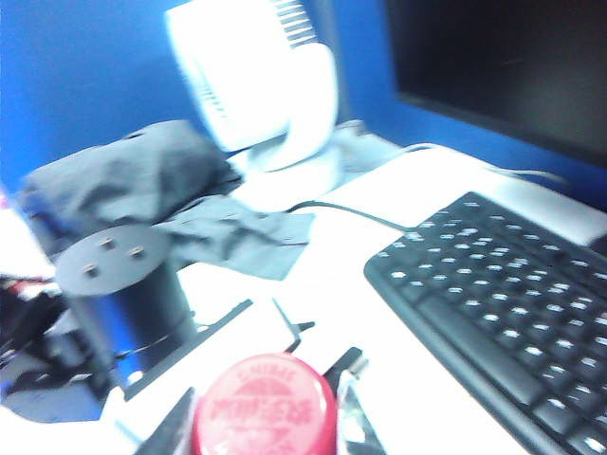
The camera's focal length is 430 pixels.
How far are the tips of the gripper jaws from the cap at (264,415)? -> ~0.006 metres.
